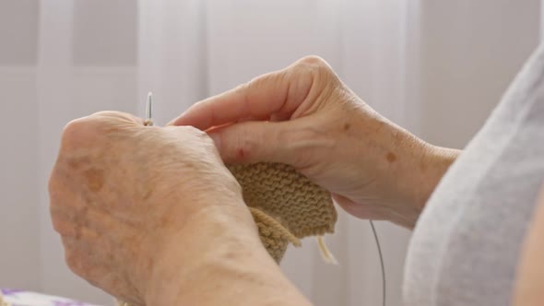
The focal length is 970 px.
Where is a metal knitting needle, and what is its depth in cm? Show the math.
Position in the image: (148, 111)
Endpoints: (147, 125), (150, 91)
Size in the image = √((150 - 147)² + (125 - 91)²) = 34 px
True size ≈ 2.2 cm
Depth = focal length × true size / size in the image = 970 × 2.2 / 34 = 62.8 cm
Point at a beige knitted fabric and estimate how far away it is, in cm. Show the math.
Position in the image: (284, 205)
Endpoints: (230, 166), (321, 235)
Size in the image = √((321 - 230)² + (235 - 166)²) = 114 px
True size ≈ 7.8 cm
Depth = focal length × true size / size in the image = 970 × 7.8 / 114 = 66.4 cm
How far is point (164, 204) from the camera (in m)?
0.549
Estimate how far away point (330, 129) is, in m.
0.667
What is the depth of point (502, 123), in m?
0.447
